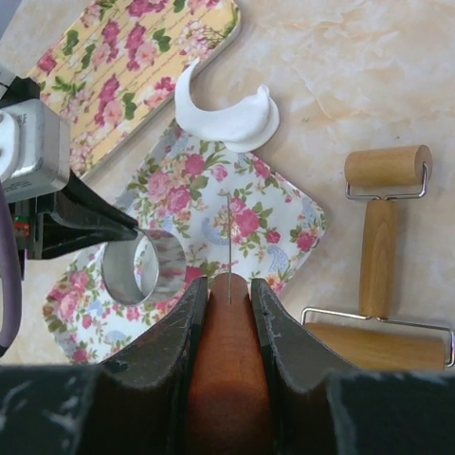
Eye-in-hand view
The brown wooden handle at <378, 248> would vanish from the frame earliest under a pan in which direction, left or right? Left.
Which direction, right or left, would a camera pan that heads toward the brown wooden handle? Right.
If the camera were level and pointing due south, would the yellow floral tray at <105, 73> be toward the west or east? East.
